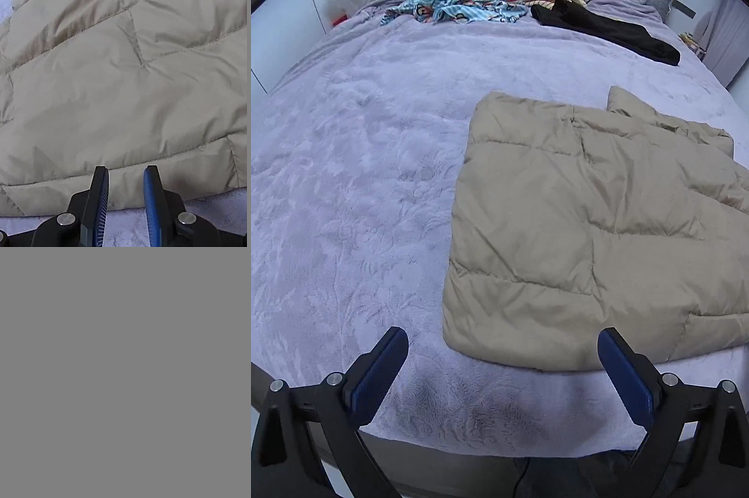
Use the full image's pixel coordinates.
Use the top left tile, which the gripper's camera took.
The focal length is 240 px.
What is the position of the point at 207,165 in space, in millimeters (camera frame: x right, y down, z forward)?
(51, 26, 137)

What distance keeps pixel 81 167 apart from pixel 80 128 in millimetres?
29

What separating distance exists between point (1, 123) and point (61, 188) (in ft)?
0.353

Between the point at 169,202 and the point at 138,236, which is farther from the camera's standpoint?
the point at 138,236

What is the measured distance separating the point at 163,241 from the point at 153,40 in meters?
0.132

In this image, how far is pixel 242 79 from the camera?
128mm

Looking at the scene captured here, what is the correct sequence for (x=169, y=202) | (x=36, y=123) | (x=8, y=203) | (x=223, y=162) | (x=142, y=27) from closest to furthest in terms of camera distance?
(x=169, y=202), (x=223, y=162), (x=142, y=27), (x=36, y=123), (x=8, y=203)

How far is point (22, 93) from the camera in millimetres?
213

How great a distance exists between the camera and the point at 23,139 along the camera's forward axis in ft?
0.655

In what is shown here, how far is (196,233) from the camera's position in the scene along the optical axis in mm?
68

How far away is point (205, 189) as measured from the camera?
5.63 inches

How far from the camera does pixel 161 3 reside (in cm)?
15.9

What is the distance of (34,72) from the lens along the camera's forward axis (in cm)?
21.0

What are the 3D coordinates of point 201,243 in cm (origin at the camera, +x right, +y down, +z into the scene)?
(2.4, 3.7, 6.4)

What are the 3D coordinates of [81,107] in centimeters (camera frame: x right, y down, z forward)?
(-3.2, -1.2, 17.5)

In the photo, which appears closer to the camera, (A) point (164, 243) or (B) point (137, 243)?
(A) point (164, 243)

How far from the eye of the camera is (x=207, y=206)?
0.169 m

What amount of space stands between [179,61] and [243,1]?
63mm

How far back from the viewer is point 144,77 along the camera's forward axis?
15.6cm

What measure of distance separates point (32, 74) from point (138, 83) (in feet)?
0.371

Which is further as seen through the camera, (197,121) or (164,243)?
(197,121)

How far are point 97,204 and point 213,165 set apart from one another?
0.081 meters

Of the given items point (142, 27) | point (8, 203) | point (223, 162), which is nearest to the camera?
point (223, 162)
